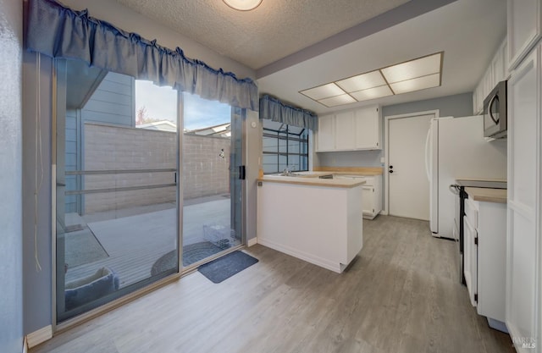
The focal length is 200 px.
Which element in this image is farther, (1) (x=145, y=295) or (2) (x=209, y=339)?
(1) (x=145, y=295)

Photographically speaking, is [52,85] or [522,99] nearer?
[522,99]

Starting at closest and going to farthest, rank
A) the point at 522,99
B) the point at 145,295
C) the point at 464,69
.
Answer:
the point at 522,99
the point at 145,295
the point at 464,69

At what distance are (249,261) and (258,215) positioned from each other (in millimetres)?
699

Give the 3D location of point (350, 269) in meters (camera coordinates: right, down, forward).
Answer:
(0.85, 1.00, 2.20)

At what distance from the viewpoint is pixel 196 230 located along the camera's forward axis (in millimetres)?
2428

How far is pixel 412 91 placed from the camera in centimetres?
339

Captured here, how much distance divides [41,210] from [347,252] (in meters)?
2.48

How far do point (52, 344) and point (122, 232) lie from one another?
30.5 inches

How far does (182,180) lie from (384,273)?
229cm

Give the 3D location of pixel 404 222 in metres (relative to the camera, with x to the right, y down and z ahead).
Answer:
(2.49, 0.85, 3.82)

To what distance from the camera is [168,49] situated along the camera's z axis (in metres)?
1.88

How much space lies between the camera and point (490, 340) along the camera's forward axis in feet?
4.25

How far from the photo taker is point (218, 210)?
263cm

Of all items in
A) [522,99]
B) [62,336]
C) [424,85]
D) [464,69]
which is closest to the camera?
[522,99]

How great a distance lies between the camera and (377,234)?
10.6ft

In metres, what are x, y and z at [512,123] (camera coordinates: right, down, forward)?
(1.40, -0.31, 1.18)

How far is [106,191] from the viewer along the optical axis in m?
1.67

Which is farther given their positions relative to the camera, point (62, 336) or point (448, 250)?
point (448, 250)

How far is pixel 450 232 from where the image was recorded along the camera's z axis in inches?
114

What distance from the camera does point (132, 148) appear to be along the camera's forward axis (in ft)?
5.89

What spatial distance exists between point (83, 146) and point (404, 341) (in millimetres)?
2625

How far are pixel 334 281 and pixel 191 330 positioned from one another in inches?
51.0
